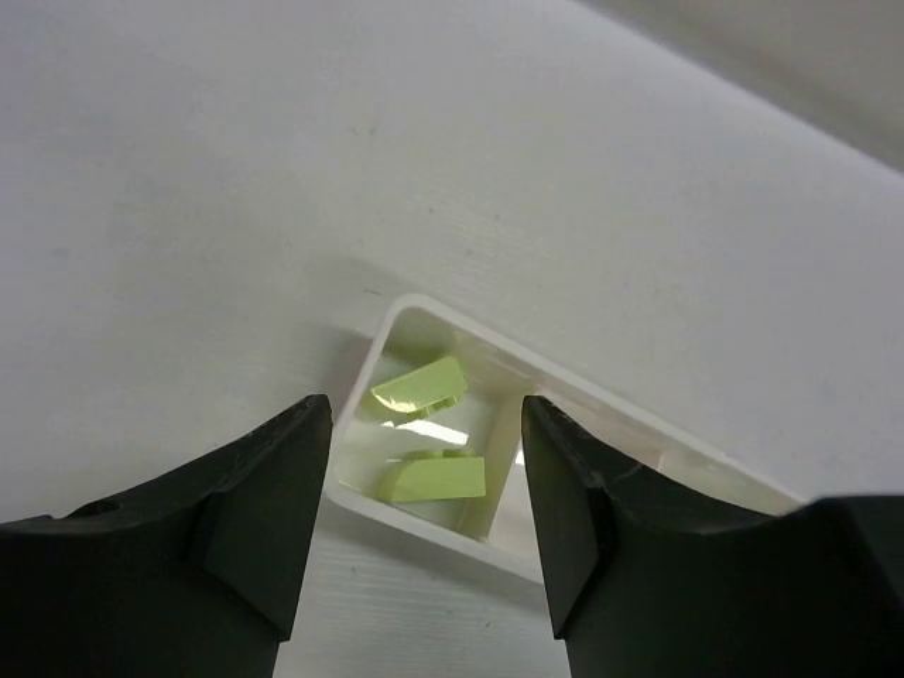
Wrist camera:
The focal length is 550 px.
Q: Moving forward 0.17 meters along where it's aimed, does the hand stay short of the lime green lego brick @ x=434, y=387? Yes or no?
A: no
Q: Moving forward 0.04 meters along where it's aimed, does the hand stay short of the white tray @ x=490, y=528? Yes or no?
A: no
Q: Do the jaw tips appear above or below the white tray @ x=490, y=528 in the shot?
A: above
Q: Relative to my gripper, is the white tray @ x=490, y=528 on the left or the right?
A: right
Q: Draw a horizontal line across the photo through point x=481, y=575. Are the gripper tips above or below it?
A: above
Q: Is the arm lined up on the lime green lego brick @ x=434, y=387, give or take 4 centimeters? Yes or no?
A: no
